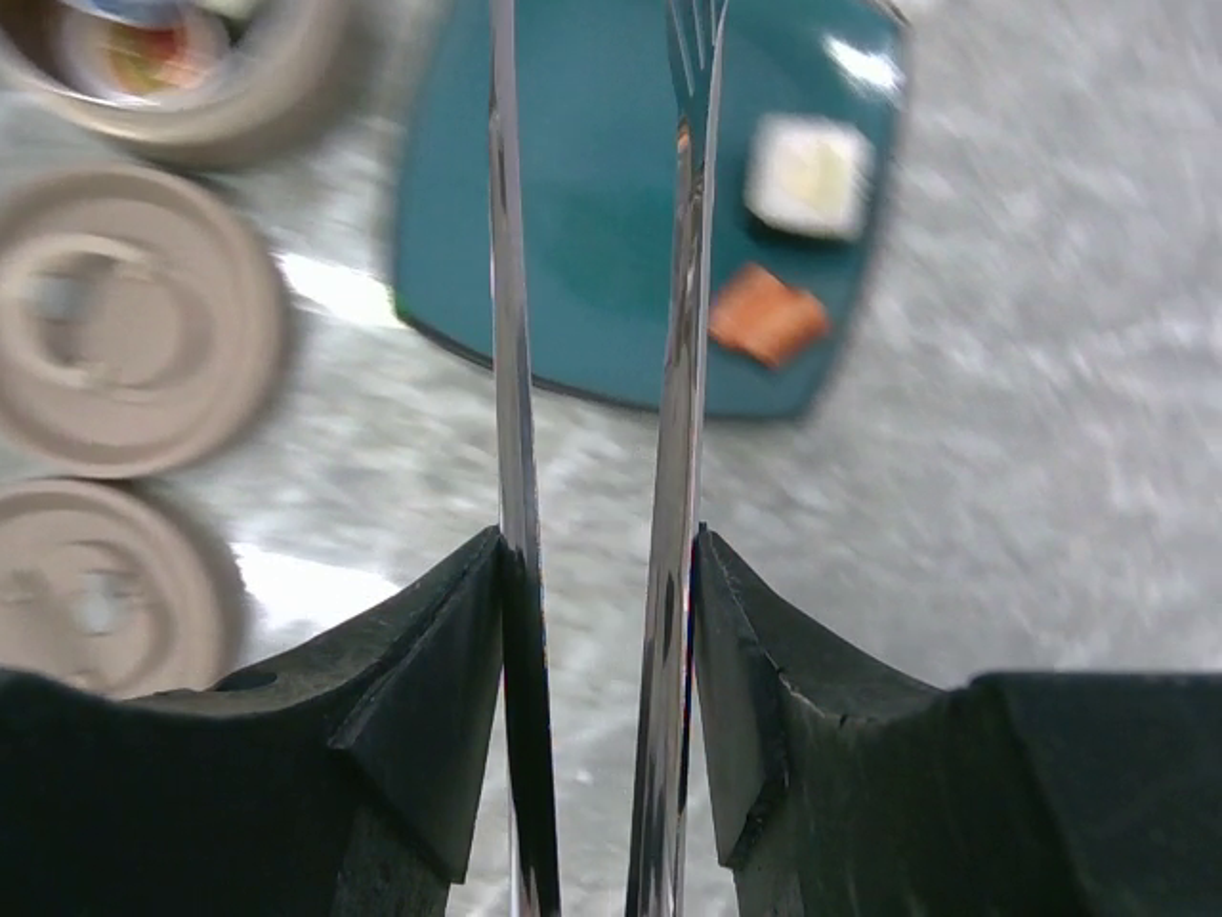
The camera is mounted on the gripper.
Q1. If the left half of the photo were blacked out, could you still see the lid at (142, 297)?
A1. no

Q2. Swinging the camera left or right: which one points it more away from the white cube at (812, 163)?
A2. left

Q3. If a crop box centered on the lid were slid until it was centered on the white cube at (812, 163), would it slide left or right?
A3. right

